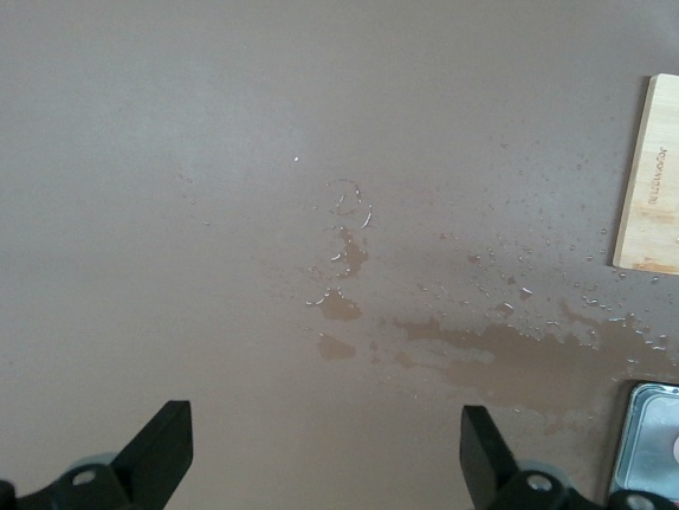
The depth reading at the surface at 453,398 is 60.7 centimeters.
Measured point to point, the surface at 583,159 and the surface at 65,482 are 61.4 centimeters apart.
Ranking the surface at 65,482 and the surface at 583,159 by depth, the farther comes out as the surface at 583,159.
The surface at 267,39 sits 54.9 centimeters from the camera.
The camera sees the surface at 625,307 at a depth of 58.8 centimeters.
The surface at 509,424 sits 61.1 centimeters from the camera.
